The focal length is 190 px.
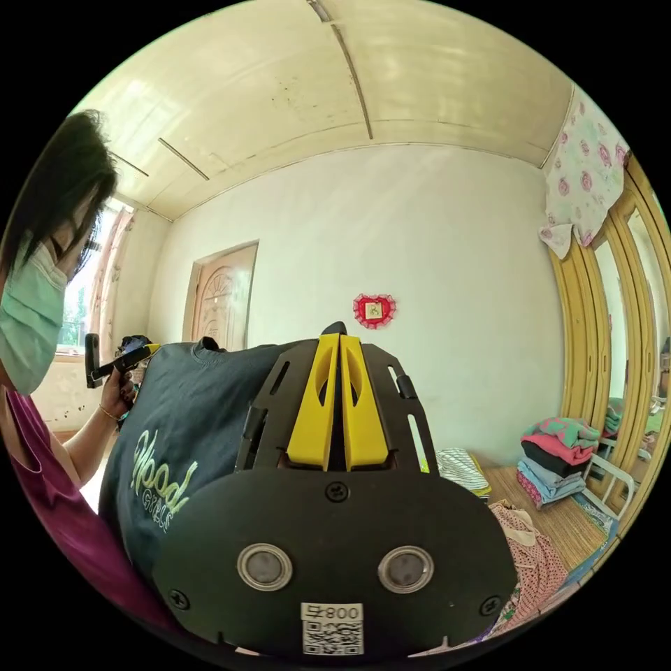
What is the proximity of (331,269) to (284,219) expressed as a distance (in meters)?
0.801

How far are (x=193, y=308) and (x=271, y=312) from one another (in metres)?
1.445

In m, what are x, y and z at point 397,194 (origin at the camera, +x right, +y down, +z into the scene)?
(0.519, -1.286, 1.398)

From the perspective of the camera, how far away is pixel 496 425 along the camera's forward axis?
45.91 inches

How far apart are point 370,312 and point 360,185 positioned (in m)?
1.235

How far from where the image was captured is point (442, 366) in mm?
1325

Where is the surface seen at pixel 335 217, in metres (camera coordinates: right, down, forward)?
(-0.026, -1.090, 1.540)

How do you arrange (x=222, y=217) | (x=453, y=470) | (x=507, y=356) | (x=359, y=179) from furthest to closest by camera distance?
(x=222, y=217) > (x=359, y=179) > (x=507, y=356) > (x=453, y=470)

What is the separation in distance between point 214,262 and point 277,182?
4.002 ft

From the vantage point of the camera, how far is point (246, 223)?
1.821 meters

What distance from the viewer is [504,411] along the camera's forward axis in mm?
1156

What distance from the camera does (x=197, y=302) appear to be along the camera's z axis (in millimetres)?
2160

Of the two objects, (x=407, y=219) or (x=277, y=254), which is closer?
(x=407, y=219)

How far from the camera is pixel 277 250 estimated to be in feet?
5.569

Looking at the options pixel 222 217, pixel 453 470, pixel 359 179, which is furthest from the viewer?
pixel 222 217

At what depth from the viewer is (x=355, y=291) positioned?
150.3 centimetres

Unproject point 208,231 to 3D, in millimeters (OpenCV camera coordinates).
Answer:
(-1735, -1443, 2017)

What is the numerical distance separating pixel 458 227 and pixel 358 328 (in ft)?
3.985

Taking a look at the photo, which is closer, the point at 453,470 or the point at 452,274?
the point at 453,470

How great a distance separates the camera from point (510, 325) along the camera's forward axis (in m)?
1.171

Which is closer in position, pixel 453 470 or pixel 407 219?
pixel 453 470

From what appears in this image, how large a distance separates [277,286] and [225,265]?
89.4cm

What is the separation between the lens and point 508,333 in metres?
1.177
